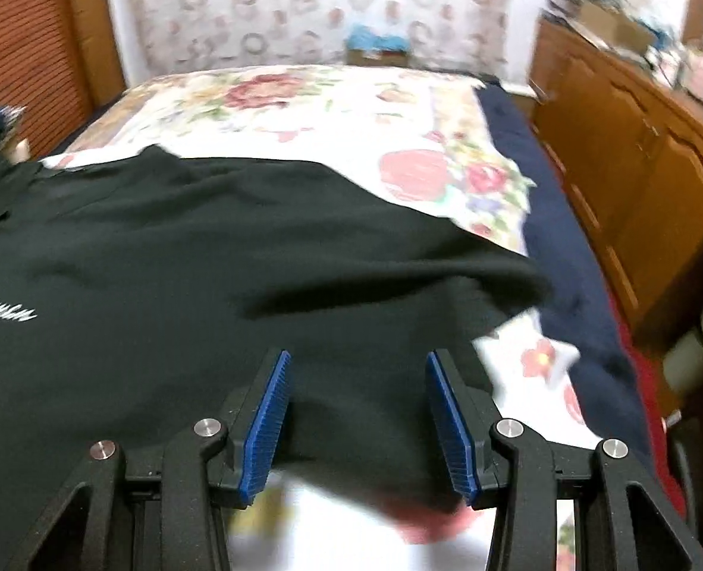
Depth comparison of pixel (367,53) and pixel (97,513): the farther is pixel (367,53).
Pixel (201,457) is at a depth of 0.065m.
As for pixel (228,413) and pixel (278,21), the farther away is pixel (278,21).
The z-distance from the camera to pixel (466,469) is 0.067m.
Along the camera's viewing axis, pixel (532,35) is 1.108m out.
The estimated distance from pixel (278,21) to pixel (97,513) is 1.649m.
